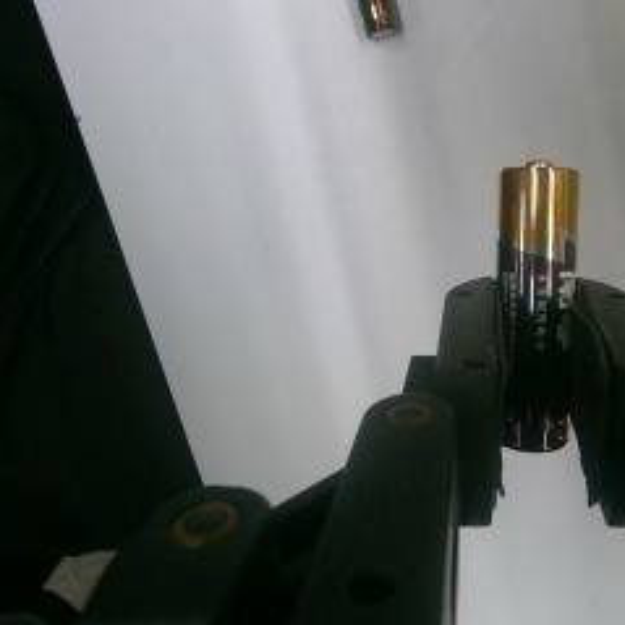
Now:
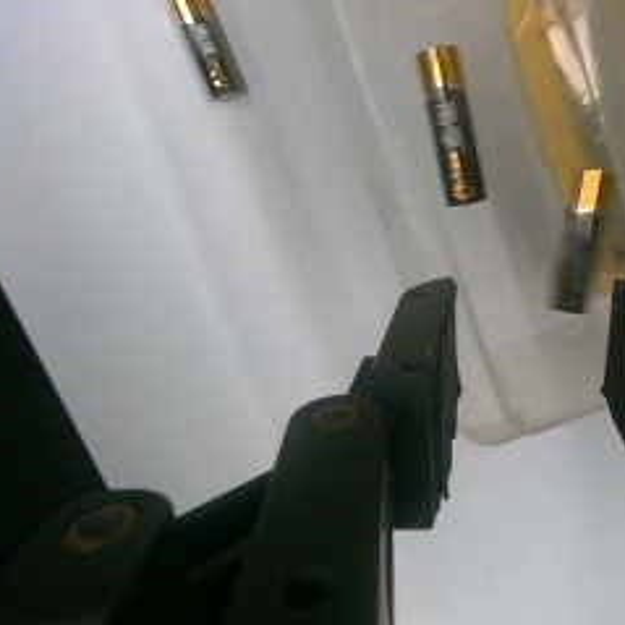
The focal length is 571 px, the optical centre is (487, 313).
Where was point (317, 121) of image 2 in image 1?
[475, 74]
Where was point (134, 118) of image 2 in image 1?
[277, 50]
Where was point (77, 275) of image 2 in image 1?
[192, 219]
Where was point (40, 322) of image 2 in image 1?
[147, 268]
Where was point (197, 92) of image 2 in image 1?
[349, 28]
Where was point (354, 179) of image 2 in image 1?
[506, 143]
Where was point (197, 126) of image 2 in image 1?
[343, 66]
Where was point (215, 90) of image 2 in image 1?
[372, 25]
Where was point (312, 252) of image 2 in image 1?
[449, 221]
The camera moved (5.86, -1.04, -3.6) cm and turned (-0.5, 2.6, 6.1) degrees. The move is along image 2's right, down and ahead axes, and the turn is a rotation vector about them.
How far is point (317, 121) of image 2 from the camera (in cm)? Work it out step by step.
Same point in image 1: (475, 74)
Lens distortion: small
Corrected for the turn = (475, 74) rotated by (0.5, -2.6, -6.1) degrees = (423, 71)
Shift in x = 423 - 317 = 106 px
Pixels from centre = 423 - 487 = -64 px
Depth = (focal length * move right - pixels from centre * move ahead) / shift = (571 * 5.86 - (-64) * (-3.6)) / 106 = (3346.06 - 230.4) / 106 = 3115.66 / 106 = 29.4 cm
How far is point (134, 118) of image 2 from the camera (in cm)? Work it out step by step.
Same point in image 1: (277, 50)
Lens distortion: small
Corrected for the turn = (277, 50) rotated by (0.5, -2.6, -6.1) degrees = (218, 65)
Shift in x = 218 - 134 = 84 px
Pixels from centre = 218 - 487 = -269 px
Depth = (focal length * move right - pixels from centre * move ahead) / shift = (571 * 5.86 - (-269) * (-3.6)) / 84 = (3346.06 - 968.4) / 84 = 2377.66 / 84 = 28.3 cm
